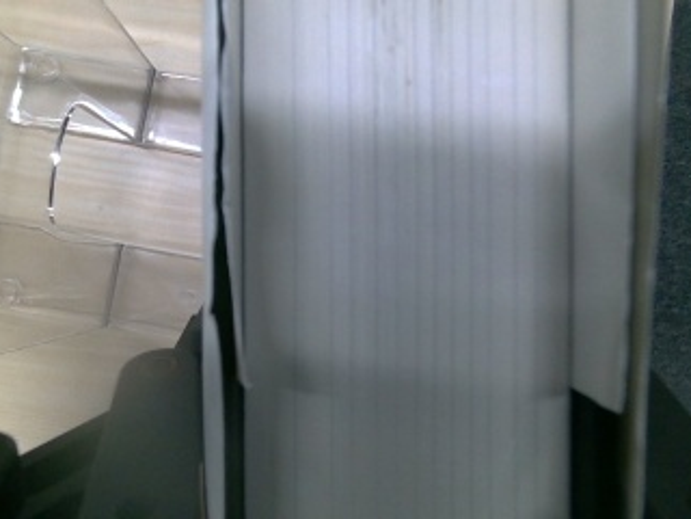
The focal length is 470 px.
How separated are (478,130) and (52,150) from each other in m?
0.255

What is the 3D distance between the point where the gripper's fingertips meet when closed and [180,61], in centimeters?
20.4

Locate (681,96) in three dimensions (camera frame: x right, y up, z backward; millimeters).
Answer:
(676, 329, -983)

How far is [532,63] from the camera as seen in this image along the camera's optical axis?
6.8 centimetres

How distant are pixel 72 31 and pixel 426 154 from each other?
262mm

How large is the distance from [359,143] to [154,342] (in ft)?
0.727

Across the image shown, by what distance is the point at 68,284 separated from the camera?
0.815 feet

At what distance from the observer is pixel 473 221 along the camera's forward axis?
69 millimetres

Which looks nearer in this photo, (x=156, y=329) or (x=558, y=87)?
(x=558, y=87)

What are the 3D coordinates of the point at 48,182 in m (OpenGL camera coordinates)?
(-0.162, 0.042, -0.246)

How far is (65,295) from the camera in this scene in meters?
0.248

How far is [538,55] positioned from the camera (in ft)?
0.225

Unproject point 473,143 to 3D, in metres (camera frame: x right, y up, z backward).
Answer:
(0.018, 0.017, -0.068)

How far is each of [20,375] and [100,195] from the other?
0.109m

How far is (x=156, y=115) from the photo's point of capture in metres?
0.251

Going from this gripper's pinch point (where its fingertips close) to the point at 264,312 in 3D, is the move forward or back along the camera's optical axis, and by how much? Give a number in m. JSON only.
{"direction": "back", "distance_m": 0.044}

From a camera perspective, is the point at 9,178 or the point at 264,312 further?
the point at 9,178

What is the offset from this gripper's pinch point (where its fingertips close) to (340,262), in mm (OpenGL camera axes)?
(-3, 6, 44)

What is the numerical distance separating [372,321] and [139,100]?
236 mm

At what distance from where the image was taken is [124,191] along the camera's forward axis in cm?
25.0

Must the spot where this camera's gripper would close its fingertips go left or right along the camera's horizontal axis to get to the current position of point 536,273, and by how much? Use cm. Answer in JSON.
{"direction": "right", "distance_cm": 2.5}

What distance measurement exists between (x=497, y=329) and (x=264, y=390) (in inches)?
1.38

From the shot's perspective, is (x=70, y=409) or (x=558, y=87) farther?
(x=70, y=409)

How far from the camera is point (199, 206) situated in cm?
25.4

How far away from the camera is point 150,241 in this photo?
0.824 feet
